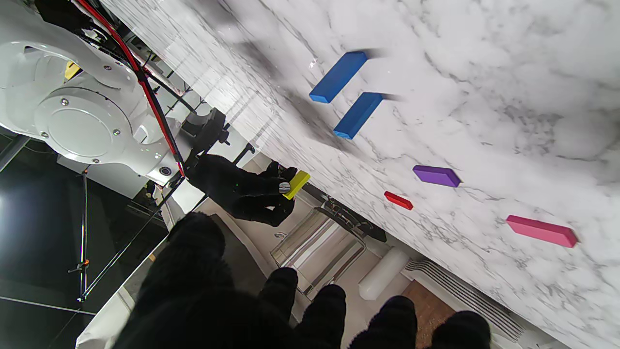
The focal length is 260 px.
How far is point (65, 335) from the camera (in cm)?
264.3
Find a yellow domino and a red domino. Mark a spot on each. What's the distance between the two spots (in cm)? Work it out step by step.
Yellow domino: at (298, 180), depth ≈ 35.9 cm
Red domino: at (401, 201), depth ≈ 39.2 cm
Gap in the image plane ≈ 15.5 cm
Depth gap = 39.2 − 35.9 = 3.3 cm
Straight-line distance = √(gap in the image plane² + depth gap²) = √(15.5² + 3.3²) = 15.8 cm
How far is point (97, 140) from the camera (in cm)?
25.9
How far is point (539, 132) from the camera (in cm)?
14.2
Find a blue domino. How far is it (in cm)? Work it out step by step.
Position in the image: (351, 61)
Edge pixels: (316, 101), (360, 51)
Size in the image = √((360 − 316)² + (101 − 51)²) = 67 px
True size ≈ 4.6 cm
Distance from the camera = focal length × true size ÷ size in the image = 260 × 4.6 ÷ 67 = 17.9 cm
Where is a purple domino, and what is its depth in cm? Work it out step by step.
Position in the image: (431, 175)
Edge pixels: (413, 171), (459, 179)
Size in the image = √((459 − 413)² + (179 − 171)²) = 47 px
True size ≈ 4.5 cm
Distance from the camera = focal length × true size ÷ size in the image = 260 × 4.5 ÷ 47 = 24.9 cm
